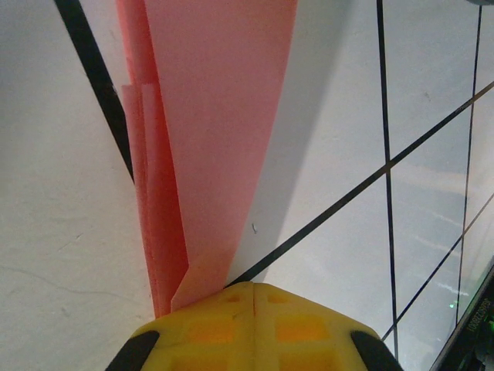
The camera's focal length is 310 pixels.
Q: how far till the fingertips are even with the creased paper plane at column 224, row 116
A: 0.006 m
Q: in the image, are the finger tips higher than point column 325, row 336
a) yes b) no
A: a
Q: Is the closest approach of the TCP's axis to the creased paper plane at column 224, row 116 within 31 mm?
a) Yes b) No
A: b
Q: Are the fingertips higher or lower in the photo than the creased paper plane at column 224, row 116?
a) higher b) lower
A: b
